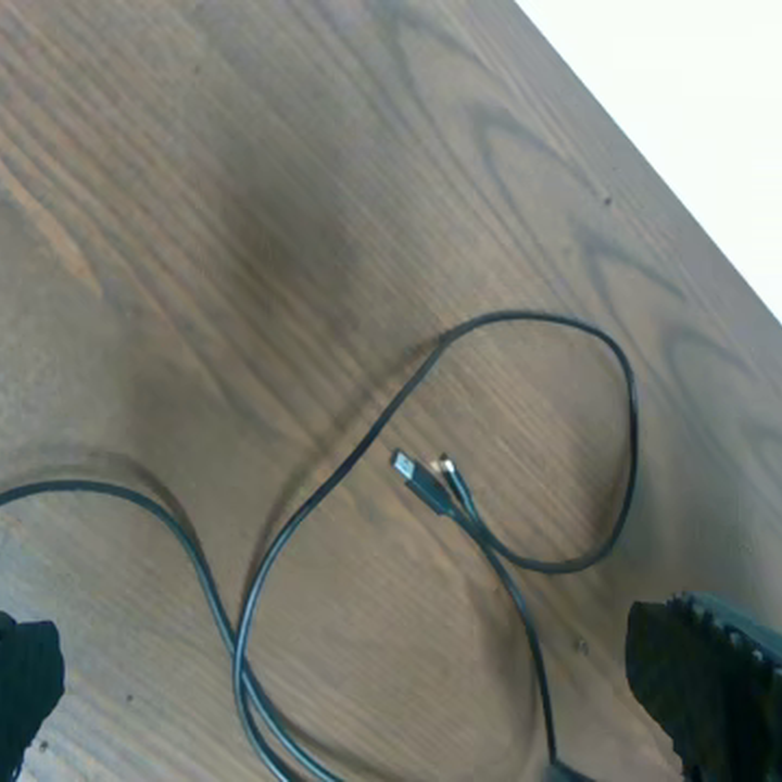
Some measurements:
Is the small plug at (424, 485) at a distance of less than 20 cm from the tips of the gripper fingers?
No.

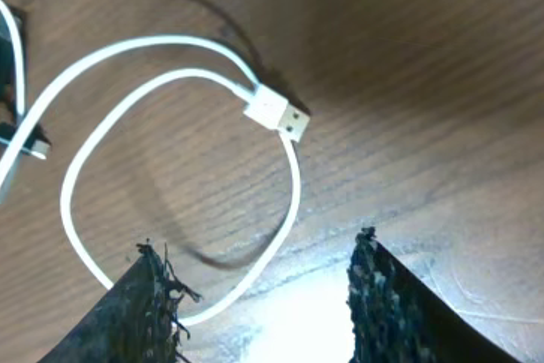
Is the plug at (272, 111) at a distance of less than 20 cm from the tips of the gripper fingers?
Yes.

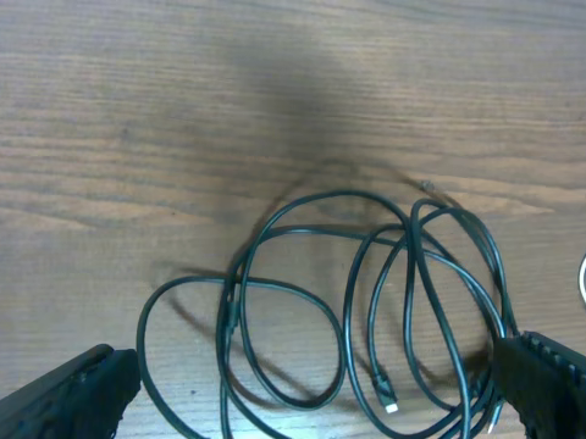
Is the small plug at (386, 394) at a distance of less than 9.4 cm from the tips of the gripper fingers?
No.

